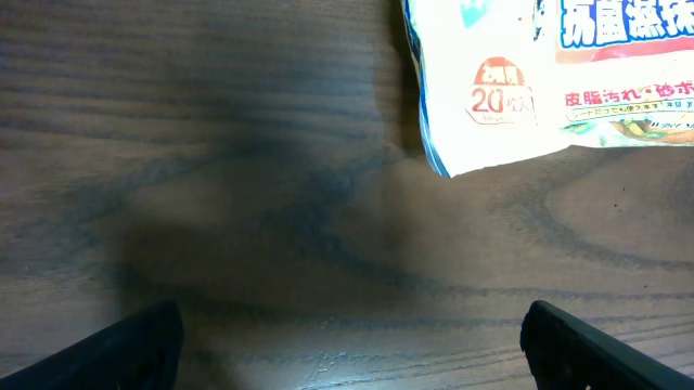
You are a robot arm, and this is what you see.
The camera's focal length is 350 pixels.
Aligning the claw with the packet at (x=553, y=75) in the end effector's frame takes 9.0cm to the right and 5.2cm up.
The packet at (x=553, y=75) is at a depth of 15.3cm.
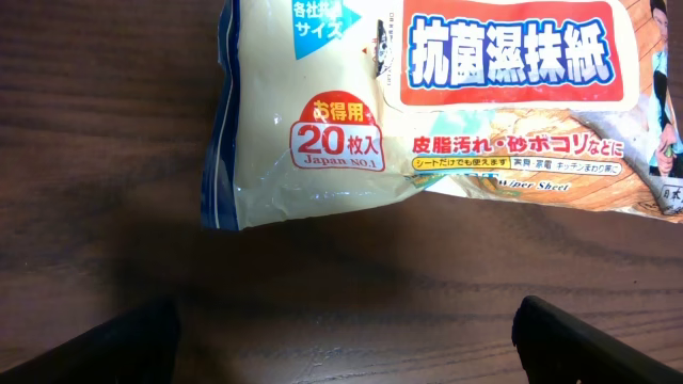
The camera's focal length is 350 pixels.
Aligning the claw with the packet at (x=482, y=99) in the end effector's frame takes 5.4cm to the right and 4.6cm up.
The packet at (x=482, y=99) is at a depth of 13.1cm.
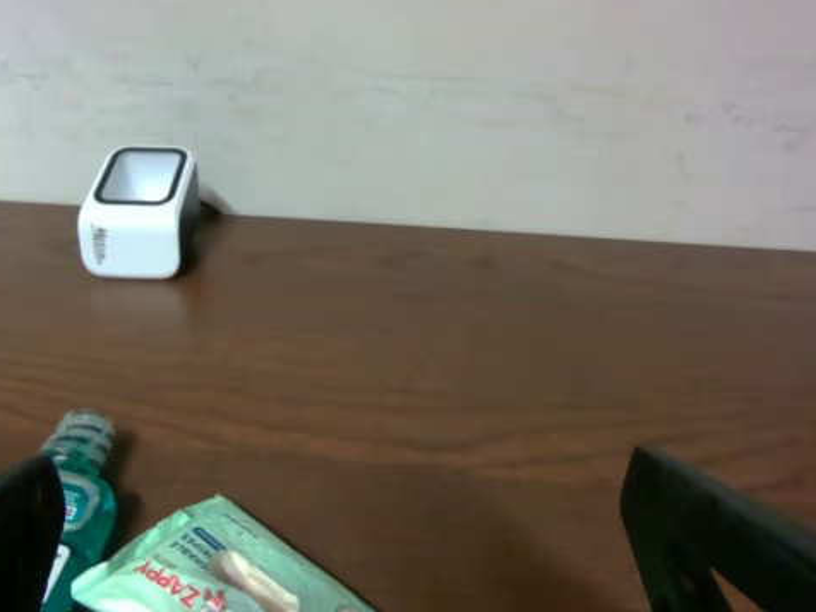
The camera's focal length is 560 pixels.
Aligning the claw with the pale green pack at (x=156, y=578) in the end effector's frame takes 6.9cm to the left and 11.7cm down.
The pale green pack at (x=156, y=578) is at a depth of 21.6cm.
